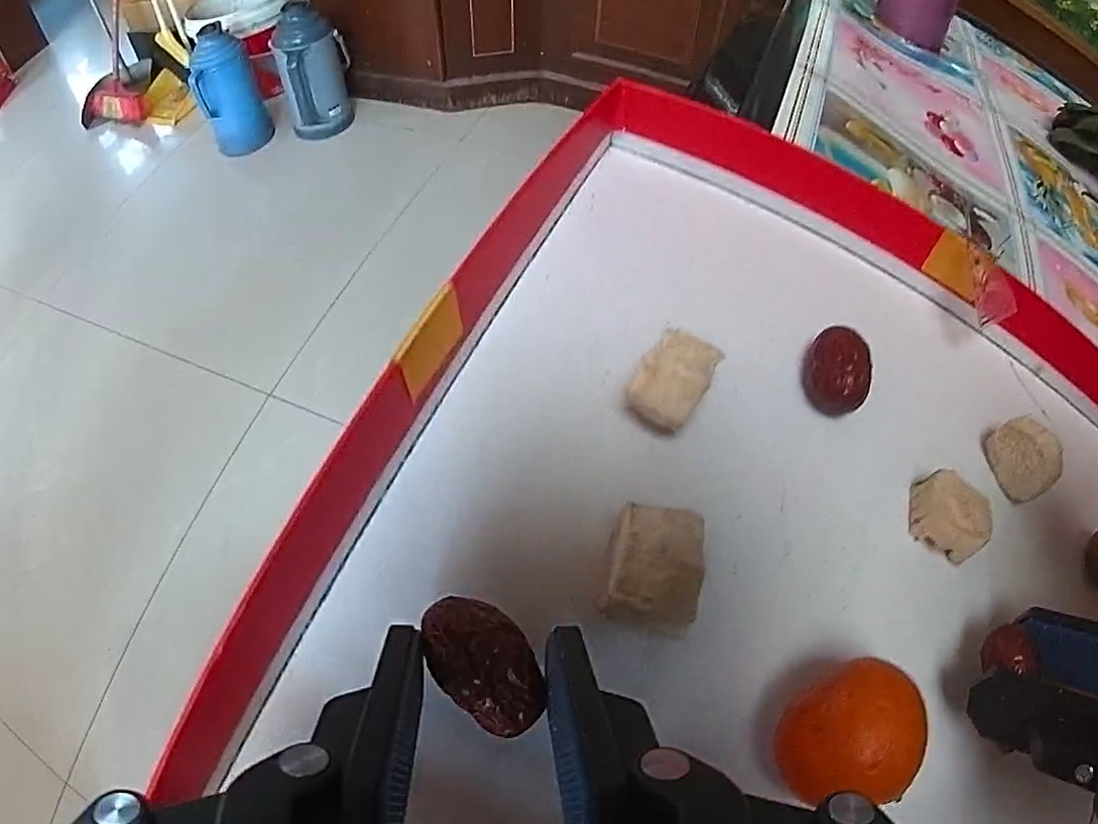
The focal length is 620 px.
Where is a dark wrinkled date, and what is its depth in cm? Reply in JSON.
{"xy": [484, 680], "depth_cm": 11.2}
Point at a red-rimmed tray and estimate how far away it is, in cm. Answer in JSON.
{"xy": [326, 492], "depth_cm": 12.7}
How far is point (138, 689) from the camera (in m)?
0.85
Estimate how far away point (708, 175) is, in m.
0.19
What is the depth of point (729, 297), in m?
0.17
